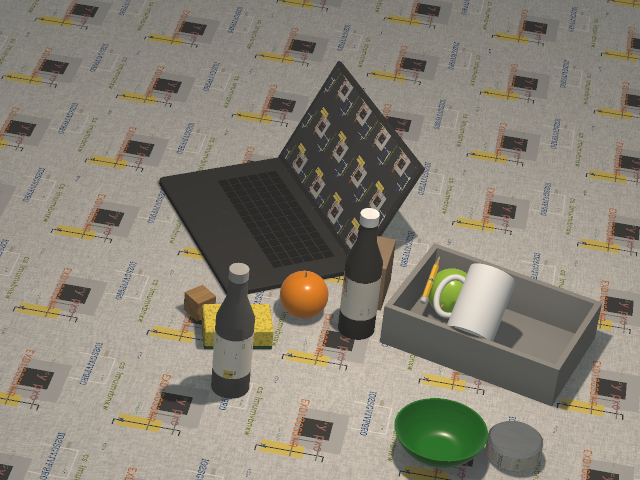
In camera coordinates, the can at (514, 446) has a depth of 3.13 meters.
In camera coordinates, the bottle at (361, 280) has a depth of 3.28 meters.
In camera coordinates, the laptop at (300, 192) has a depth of 3.66 meters.
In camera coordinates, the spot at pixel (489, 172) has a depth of 3.78 meters.
